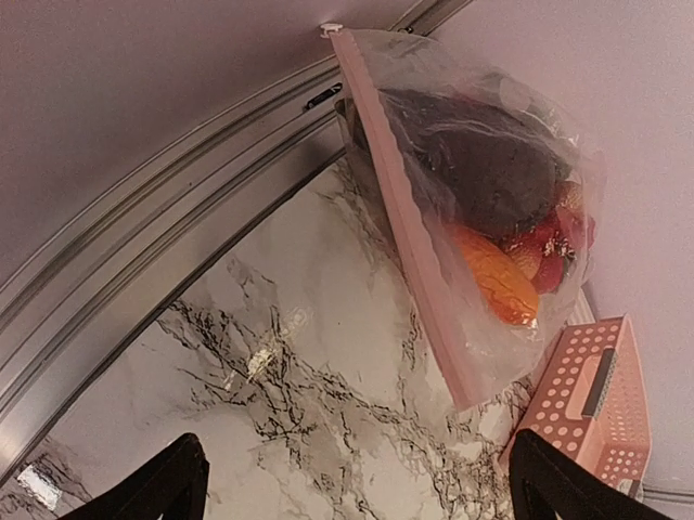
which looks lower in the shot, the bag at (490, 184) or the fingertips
The fingertips are lower in the shot.
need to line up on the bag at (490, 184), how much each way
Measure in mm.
Shift it 79 millimeters to the right and 47 millimeters up.
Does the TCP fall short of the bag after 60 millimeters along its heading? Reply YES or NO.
YES
